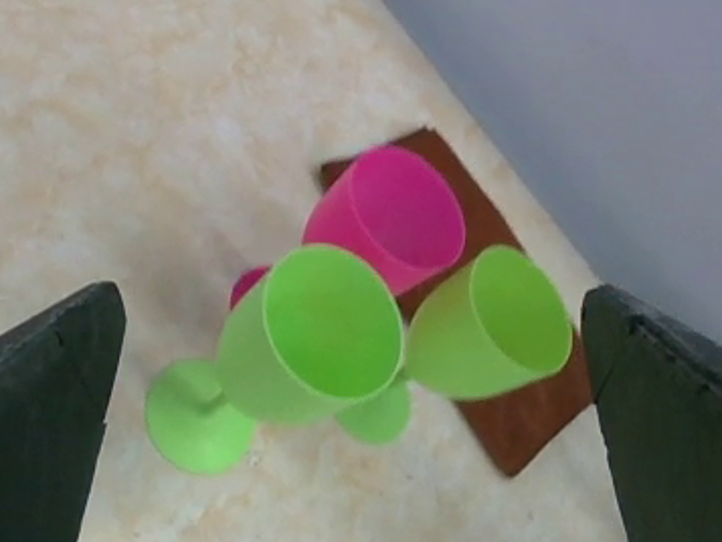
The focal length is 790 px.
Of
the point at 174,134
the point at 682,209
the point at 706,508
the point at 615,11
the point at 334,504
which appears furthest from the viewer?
the point at 682,209

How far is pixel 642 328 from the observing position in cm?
12.2

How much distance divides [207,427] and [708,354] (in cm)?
43.8

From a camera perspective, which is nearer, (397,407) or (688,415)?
(688,415)

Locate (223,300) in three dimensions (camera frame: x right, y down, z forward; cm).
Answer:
(-9.8, 2.0, 56.3)

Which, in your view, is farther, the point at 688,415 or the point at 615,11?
the point at 615,11

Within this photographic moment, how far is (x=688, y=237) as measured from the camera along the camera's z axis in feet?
2.68

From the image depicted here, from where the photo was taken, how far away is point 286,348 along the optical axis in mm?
452

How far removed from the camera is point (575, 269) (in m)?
0.81

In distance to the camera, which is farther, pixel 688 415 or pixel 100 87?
pixel 100 87

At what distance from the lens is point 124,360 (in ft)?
1.65

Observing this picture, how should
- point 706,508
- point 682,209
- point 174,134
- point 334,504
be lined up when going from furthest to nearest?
point 682,209
point 174,134
point 334,504
point 706,508

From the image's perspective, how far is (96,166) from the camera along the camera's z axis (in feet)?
1.80

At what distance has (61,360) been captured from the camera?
0.395 feet

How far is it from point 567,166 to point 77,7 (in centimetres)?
52.4

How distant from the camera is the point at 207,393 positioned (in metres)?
0.52

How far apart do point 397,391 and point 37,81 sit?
35.0 cm

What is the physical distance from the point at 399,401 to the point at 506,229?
22.9 cm

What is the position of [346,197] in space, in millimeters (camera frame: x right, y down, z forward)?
(-8, -42, 443)

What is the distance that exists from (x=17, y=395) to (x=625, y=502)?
0.309 ft

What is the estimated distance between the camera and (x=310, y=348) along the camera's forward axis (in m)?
0.45

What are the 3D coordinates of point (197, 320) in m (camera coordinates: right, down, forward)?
(-0.112, 0.033, 0.544)

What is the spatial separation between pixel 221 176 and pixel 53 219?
138 millimetres
